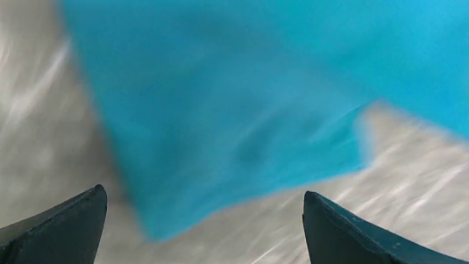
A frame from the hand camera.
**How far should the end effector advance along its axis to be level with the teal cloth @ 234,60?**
Approx. 6.5 centimeters.

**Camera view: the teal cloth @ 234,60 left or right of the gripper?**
The teal cloth @ 234,60? right.

